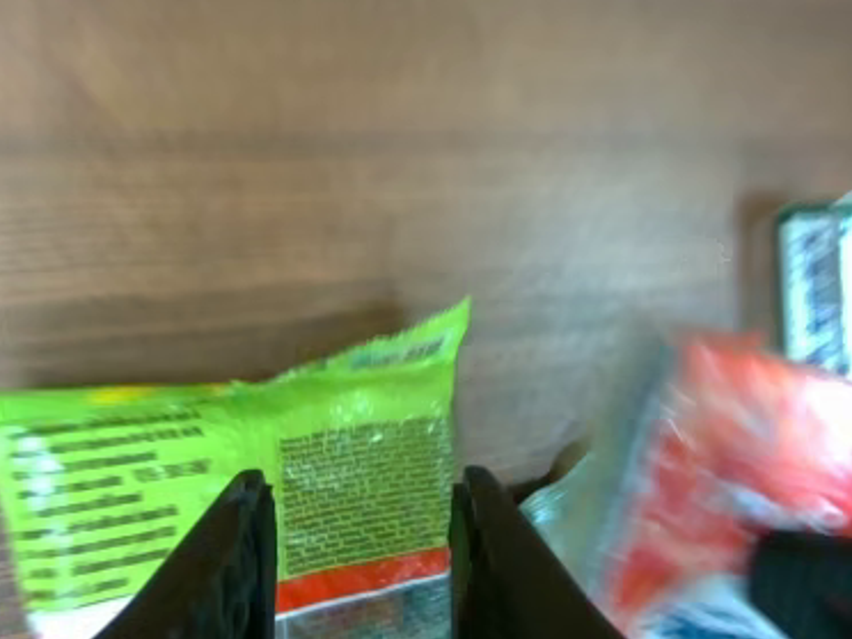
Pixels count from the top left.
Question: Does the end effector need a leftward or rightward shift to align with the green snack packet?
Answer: Going by the photo, left.

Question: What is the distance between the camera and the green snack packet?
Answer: It's 188mm away.

